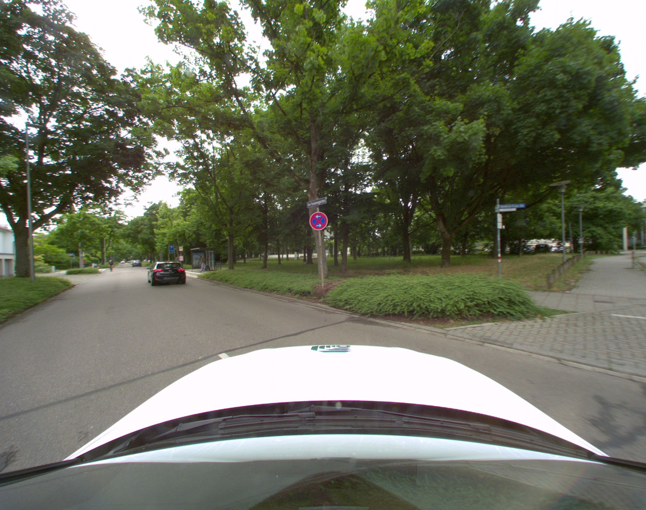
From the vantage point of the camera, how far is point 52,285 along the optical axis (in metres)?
12.8

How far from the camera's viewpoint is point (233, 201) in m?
16.8

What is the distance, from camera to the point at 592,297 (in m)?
6.55

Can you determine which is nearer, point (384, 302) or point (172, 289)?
point (384, 302)

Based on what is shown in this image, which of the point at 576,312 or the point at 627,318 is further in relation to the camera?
the point at 576,312

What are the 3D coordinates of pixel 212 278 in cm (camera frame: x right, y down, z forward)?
(-804, 172, 1686)

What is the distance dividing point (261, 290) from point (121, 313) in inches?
186

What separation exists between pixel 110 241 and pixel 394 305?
8824 centimetres

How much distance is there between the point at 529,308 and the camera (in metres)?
5.31

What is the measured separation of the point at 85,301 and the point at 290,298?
8.73m

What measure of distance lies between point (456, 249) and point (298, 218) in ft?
112

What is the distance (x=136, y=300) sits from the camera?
971cm

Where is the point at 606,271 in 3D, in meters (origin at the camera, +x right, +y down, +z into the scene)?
(13.02, 0.84, 11.28)

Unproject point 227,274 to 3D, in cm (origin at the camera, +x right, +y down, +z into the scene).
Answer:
(-647, 133, 1567)

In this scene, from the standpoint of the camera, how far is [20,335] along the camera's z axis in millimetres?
5429

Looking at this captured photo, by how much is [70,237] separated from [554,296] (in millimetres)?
47051

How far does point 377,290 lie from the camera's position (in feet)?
20.7

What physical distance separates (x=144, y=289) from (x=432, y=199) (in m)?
16.2

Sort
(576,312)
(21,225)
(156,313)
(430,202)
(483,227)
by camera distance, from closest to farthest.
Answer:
1. (576,312)
2. (156,313)
3. (430,202)
4. (21,225)
5. (483,227)

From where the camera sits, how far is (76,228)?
3094 cm

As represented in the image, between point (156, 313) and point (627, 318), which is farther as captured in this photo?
point (156, 313)

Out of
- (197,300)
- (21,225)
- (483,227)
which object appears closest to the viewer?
(197,300)

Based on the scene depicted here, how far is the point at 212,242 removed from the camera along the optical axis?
108ft
